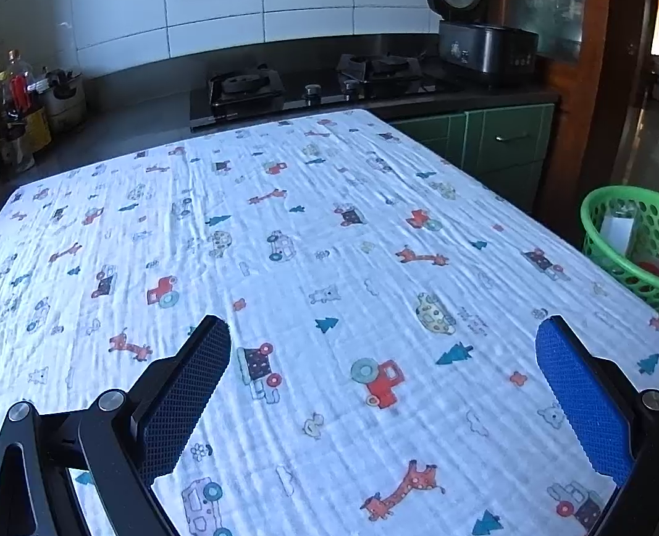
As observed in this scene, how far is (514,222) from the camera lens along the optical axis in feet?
1.317

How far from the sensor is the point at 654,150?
242.0 cm

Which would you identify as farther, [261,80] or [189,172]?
[261,80]

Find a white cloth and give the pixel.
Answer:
(288,283)

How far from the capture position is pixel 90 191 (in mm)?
537

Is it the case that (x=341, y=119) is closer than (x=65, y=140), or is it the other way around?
(x=341, y=119)

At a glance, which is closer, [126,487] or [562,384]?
[126,487]

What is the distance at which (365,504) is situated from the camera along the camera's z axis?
19.6cm

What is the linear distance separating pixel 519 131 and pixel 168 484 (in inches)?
47.34

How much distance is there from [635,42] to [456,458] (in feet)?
4.637

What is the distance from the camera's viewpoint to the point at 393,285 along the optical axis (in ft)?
1.122

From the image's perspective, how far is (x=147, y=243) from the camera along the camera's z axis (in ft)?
1.355

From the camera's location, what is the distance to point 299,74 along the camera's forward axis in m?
1.140

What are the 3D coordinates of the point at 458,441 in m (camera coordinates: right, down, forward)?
(0.078, 0.116, 0.220)

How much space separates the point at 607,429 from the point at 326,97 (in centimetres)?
96.7

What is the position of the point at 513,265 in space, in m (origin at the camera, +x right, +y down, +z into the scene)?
(0.180, 0.001, 0.347)

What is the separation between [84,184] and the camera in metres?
0.563

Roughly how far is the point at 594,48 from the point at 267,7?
1.074 metres
